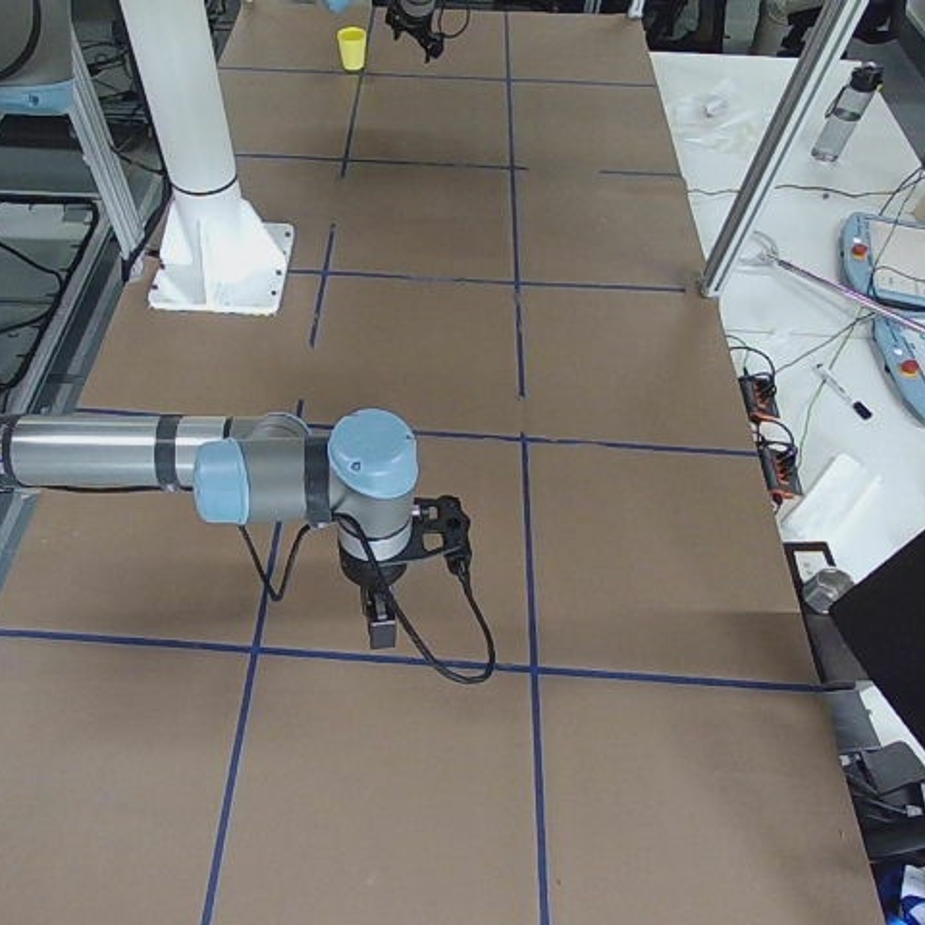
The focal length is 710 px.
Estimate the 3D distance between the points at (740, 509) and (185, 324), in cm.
105.9
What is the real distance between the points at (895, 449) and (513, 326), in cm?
75.6
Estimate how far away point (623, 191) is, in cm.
163.9
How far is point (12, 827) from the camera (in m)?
0.892
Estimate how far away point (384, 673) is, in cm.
100.3
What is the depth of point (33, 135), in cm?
324.7
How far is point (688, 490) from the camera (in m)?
1.179
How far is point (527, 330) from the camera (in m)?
1.393
